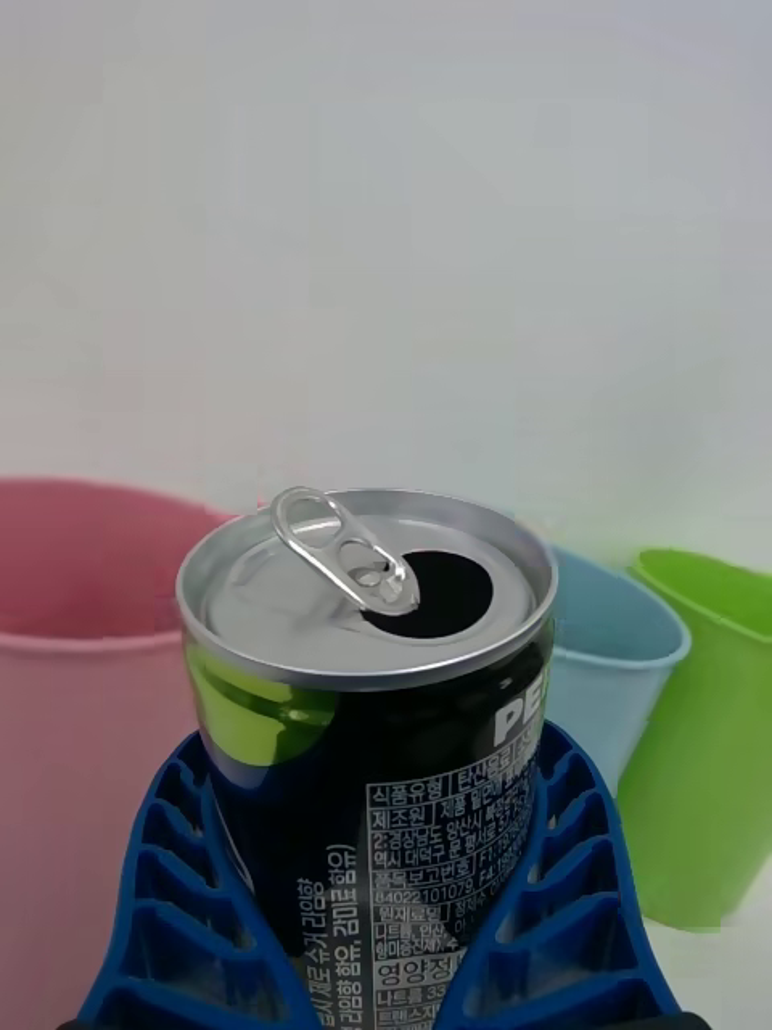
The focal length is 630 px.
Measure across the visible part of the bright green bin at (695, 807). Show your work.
Real size ~ 26.7 cm
Edges: (694, 554), (694, 927)
Size in the image = 927 - 554 = 373 px
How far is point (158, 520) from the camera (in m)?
0.36
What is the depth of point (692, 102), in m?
0.39
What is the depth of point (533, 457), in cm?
44.9
